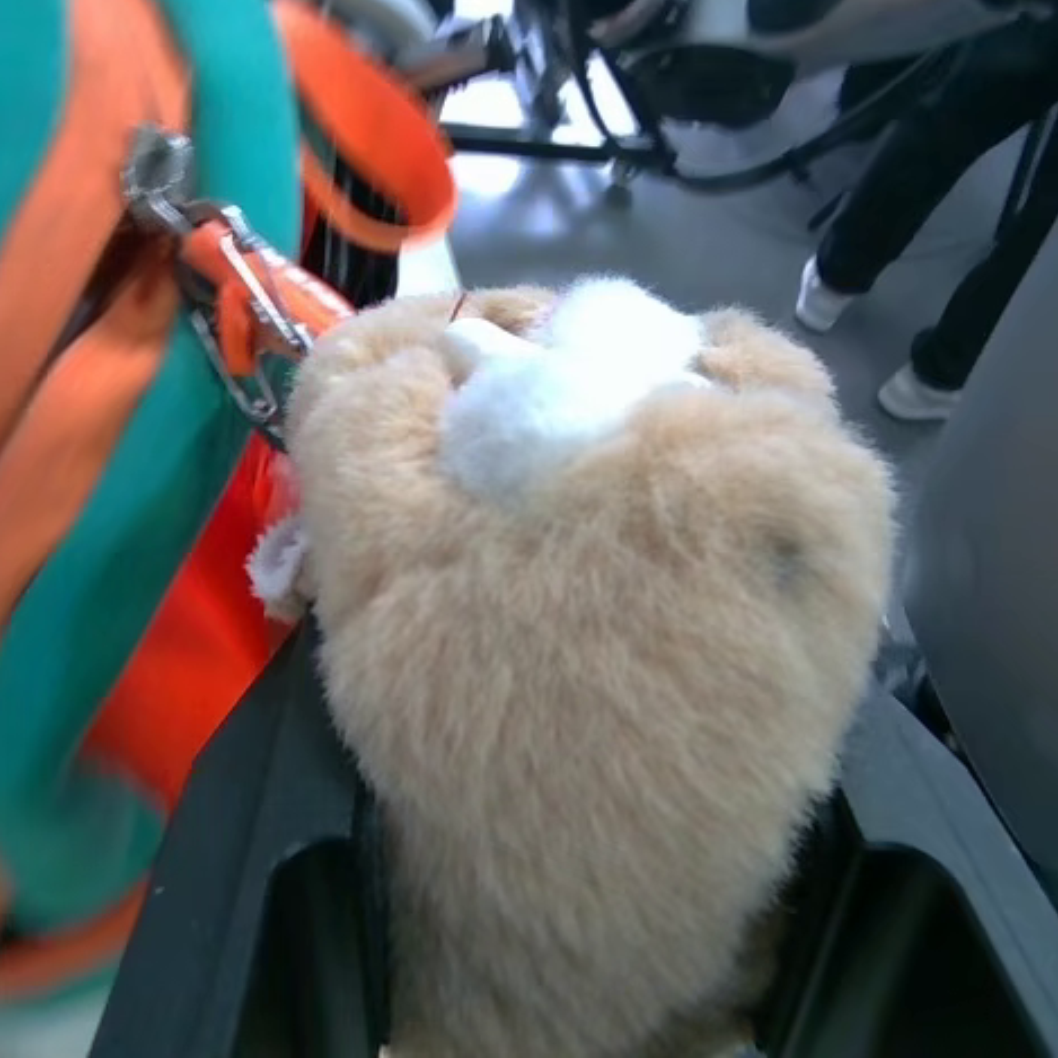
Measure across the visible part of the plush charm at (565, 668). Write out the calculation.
Real size ≈ 3.9 cm
Endpoints: (323, 668), (865, 668)
Size in the image = 865 - 323 = 542 px
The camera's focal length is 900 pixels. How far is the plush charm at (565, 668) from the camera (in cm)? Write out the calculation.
Distance from the camera = focal length * real size / size in the image = 900 * 3.9 / 542 = 6.5 cm
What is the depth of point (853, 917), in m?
0.063
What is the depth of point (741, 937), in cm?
6.3
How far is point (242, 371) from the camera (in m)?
0.094
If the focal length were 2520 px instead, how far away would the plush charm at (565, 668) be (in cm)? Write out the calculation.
Distance from the camera = focal length * real size / size in the image = 2520 * 3.9 / 542 = 18.1 cm
